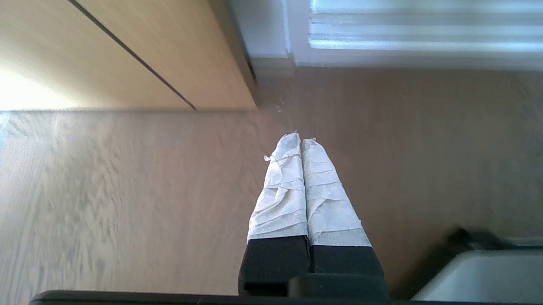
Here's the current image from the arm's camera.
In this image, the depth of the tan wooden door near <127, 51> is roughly 43.6cm.
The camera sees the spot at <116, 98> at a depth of 64.2cm.
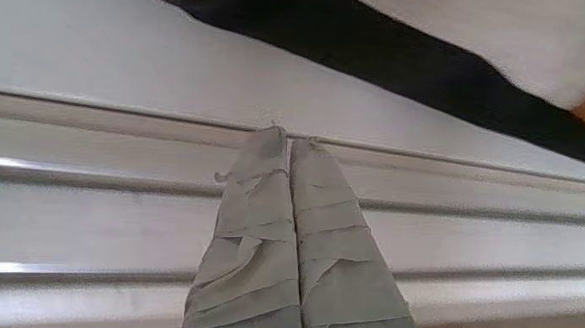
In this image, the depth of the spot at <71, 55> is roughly 23.1cm.
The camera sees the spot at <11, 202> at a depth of 21.8cm.
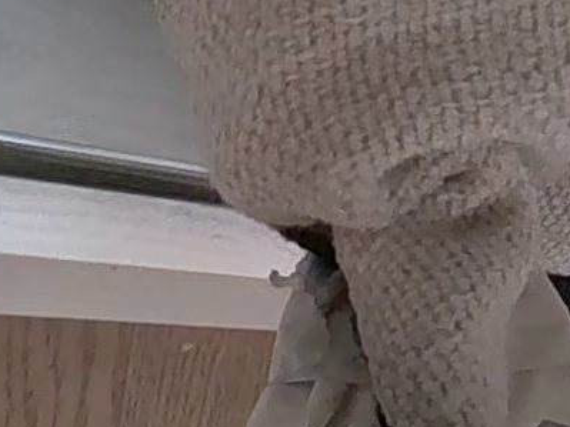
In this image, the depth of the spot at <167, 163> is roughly 22.4cm.
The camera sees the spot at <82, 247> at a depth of 21.7cm.
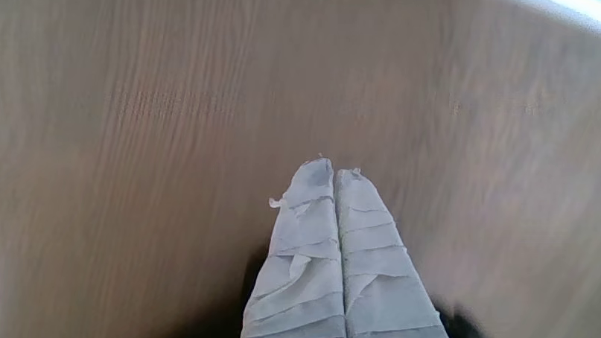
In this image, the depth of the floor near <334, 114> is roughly 59.2cm.
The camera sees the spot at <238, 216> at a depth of 56.6cm.
